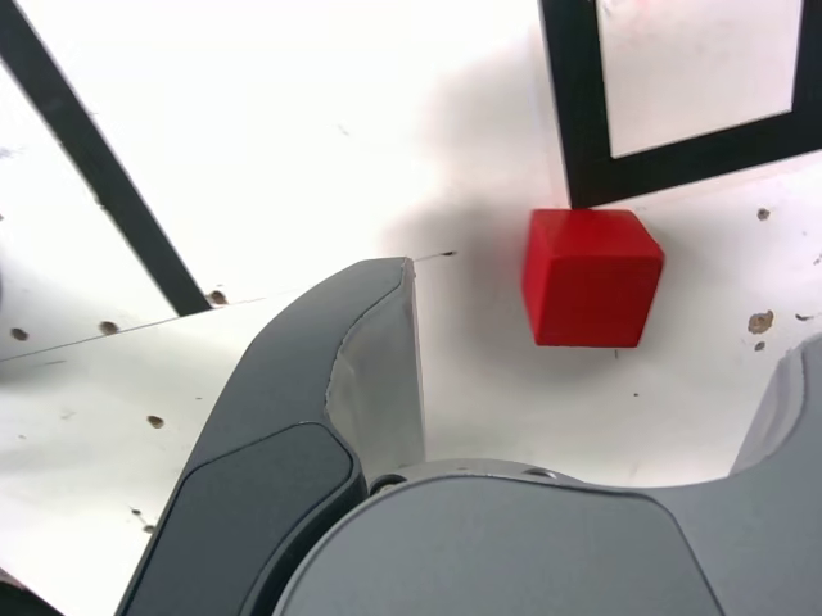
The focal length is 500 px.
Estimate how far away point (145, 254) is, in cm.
22.6
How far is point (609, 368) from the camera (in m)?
0.25
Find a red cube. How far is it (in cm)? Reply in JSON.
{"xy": [592, 259], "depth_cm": 16.8}
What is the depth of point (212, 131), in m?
0.19
